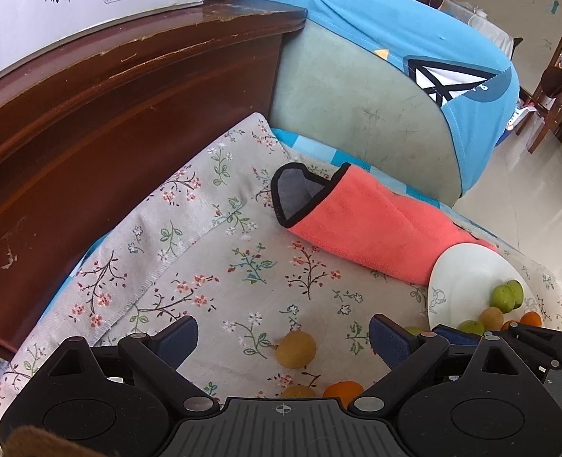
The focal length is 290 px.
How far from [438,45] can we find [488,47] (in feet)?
0.218

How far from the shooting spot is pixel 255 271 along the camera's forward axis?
0.253 metres

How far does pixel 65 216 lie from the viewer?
17.3 cm

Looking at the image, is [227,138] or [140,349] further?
[227,138]

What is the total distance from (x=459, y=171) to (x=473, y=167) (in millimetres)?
22

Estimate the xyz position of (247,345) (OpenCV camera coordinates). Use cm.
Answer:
(-2.6, 8.8, 20.8)

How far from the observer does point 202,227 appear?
0.902 feet

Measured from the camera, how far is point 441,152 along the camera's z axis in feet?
1.123

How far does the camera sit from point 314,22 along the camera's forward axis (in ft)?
1.043

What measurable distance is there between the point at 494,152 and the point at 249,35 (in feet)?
5.865

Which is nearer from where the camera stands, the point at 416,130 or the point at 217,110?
the point at 217,110

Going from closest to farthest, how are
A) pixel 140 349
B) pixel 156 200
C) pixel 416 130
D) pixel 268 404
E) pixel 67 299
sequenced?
1. pixel 268 404
2. pixel 140 349
3. pixel 67 299
4. pixel 156 200
5. pixel 416 130

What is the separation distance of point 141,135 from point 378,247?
236 millimetres

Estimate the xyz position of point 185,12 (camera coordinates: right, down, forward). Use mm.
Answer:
(-87, -198, 203)

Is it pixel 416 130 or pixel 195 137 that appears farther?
pixel 416 130

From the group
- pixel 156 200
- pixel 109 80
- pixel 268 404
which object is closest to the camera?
pixel 268 404

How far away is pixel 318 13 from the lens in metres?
0.306

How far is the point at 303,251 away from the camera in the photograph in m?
0.277

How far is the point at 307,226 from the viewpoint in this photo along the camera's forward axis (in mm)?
264

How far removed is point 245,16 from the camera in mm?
216

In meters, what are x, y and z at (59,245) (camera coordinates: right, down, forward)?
(-0.170, 0.010, 0.177)

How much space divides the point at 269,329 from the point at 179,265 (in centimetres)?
9.7

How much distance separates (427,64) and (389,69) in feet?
0.168
